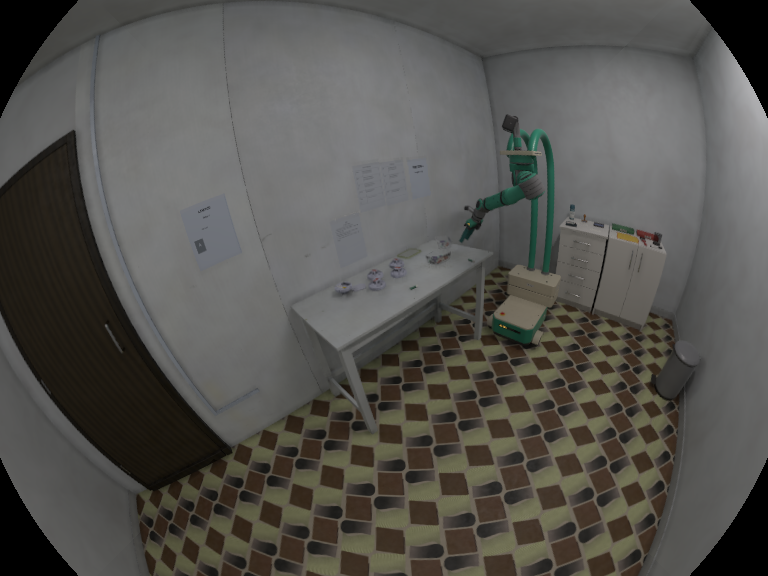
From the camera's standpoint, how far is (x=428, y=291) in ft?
4.14

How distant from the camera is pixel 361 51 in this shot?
1119 millimetres

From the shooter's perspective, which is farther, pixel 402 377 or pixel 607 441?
pixel 402 377

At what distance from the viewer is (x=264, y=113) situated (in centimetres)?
95.4

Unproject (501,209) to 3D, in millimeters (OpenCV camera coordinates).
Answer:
(1392, -930, 2679)

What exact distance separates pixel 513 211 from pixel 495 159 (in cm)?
63.4

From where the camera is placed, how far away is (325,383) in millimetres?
1691

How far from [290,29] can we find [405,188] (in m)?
1.33

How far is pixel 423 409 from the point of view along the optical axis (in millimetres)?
1460

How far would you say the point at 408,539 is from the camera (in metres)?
0.76

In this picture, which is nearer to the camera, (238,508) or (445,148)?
(238,508)

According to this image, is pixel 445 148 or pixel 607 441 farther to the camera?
pixel 445 148

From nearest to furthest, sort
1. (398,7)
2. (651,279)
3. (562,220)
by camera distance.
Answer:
(398,7)
(651,279)
(562,220)

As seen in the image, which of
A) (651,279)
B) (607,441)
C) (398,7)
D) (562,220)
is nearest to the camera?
(607,441)

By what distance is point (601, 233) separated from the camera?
156.4 centimetres

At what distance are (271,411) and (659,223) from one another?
141.91 inches

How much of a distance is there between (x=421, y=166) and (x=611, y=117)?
1955mm

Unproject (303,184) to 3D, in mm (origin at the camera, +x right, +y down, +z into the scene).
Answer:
(-428, -551, 1224)

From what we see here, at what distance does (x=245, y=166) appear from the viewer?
996mm

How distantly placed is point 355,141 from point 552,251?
2.35m

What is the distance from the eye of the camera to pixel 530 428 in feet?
3.78

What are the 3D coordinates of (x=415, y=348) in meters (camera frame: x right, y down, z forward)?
(0.254, 0.487, 1.988)

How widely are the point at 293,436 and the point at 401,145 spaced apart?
6.822 ft
